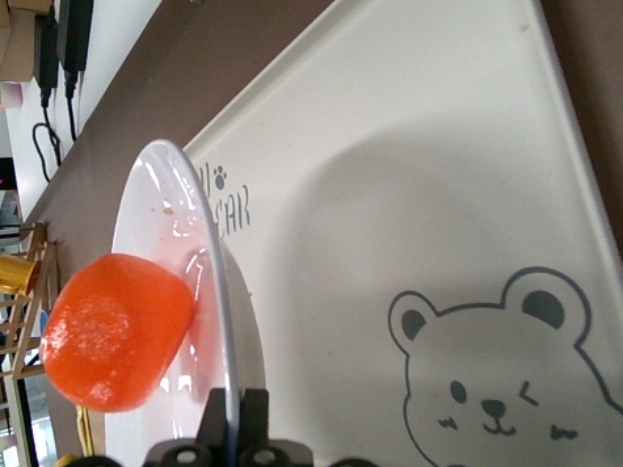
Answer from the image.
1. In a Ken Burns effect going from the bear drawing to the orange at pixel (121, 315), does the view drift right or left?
left
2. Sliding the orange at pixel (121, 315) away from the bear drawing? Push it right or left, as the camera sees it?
left
